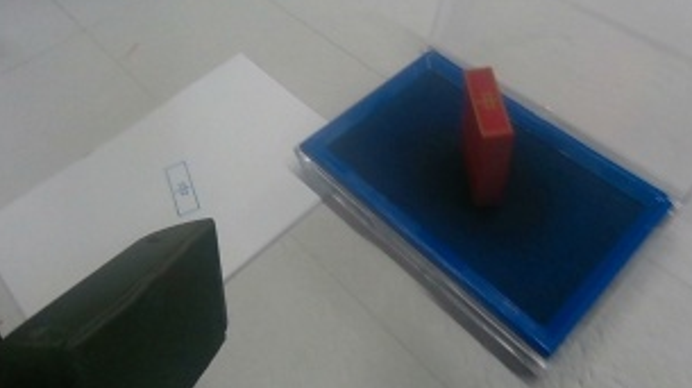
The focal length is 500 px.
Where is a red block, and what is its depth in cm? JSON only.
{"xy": [486, 128], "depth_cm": 15.8}
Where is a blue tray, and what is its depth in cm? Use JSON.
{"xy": [534, 252], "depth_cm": 18.2}
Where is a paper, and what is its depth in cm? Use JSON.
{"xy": [200, 164], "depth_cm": 23.2}
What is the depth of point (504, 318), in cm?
17.0
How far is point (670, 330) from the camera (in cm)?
18.1
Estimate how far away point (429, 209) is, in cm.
19.3
